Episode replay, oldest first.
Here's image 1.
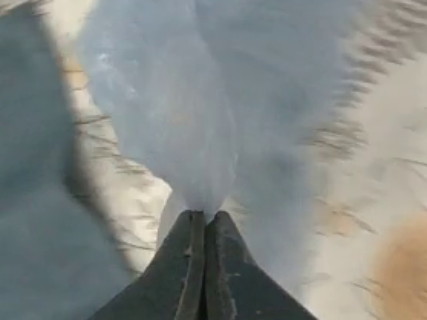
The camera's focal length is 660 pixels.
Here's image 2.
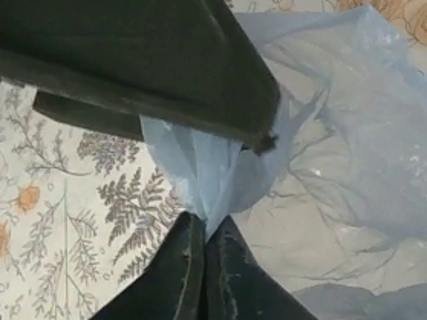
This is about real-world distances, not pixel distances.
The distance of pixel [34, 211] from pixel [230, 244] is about 32.9 cm.
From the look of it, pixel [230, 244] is 12.0 cm from the camera.
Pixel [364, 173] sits 29.4 cm from the camera.
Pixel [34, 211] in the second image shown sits 42.7 cm from the camera.
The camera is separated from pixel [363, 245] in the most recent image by 29.0 cm.
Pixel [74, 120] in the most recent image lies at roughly 19.1 cm from the camera.
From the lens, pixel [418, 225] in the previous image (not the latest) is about 22.9 cm away.
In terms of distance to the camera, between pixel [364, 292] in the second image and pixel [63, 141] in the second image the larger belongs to pixel [63, 141] in the second image.
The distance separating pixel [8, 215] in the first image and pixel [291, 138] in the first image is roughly 10.5 cm.
